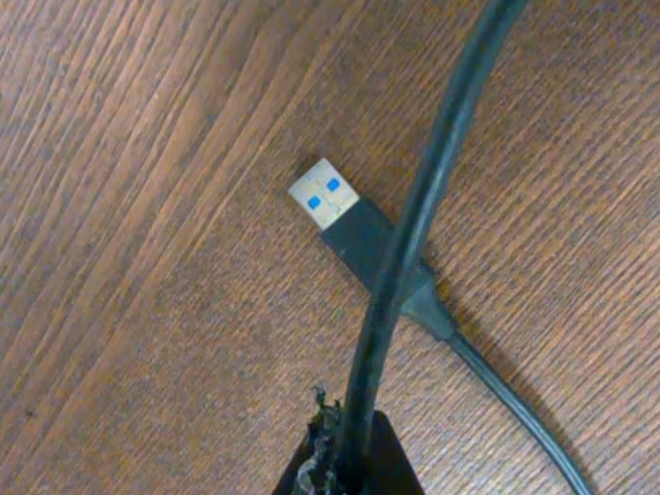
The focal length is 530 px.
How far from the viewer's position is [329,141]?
0.127m

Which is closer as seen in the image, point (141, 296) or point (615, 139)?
point (615, 139)

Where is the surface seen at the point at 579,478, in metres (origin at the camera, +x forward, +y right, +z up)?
(0.118, 0.058, -0.054)

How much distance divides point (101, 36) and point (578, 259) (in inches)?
5.19

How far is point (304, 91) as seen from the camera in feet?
0.416

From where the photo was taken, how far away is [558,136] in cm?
11.1

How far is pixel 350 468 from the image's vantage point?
0.071 m

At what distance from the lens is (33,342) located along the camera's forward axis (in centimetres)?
16.3

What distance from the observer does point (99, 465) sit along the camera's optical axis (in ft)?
0.534

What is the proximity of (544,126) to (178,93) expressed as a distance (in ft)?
0.294

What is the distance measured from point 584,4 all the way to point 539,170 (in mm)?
35

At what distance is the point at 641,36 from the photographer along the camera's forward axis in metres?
0.103

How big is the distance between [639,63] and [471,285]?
5.8 cm

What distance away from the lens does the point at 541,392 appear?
119 mm

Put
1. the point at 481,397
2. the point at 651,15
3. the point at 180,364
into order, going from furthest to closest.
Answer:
the point at 180,364 → the point at 481,397 → the point at 651,15

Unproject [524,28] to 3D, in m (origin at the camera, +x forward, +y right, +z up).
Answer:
(0.110, 0.042, 0.047)

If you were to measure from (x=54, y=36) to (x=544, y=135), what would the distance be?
0.130m

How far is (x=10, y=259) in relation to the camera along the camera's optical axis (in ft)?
0.530

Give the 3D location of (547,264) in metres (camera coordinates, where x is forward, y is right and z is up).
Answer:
(0.115, 0.049, -0.004)

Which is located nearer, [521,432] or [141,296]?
[521,432]

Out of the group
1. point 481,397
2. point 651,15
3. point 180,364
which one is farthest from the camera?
point 180,364

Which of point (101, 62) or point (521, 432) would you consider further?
point (101, 62)

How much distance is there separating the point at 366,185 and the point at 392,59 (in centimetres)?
2.9
